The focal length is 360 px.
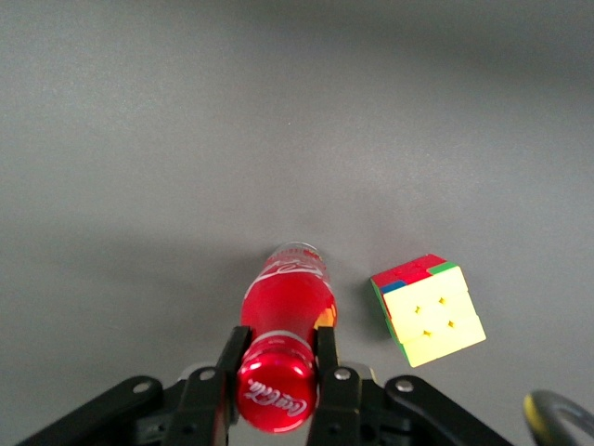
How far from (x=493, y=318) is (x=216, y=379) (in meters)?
0.268

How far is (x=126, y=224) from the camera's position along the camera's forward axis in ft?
0.968

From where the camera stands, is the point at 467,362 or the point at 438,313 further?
the point at 467,362

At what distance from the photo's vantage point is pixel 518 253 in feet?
0.963

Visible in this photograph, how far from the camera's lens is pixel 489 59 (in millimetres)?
282

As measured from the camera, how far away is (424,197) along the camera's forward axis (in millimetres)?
291

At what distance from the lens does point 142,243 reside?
296mm

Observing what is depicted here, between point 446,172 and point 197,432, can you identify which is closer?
point 197,432

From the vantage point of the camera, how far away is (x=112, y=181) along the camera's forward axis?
0.960 feet

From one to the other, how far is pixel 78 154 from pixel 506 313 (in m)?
0.379

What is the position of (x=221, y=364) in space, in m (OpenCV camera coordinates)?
(-0.027, 0.048, 0.120)

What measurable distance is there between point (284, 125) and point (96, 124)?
153 millimetres

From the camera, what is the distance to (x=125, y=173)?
11.49 inches

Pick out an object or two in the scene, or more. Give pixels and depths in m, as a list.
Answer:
- coke bottle (284, 321): 0.148 m

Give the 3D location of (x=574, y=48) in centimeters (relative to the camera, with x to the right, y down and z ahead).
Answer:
(21.6, -13.8, 28.1)

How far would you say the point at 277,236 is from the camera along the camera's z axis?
29.4 cm

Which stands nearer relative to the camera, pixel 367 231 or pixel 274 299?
pixel 274 299

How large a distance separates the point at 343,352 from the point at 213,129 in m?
0.214
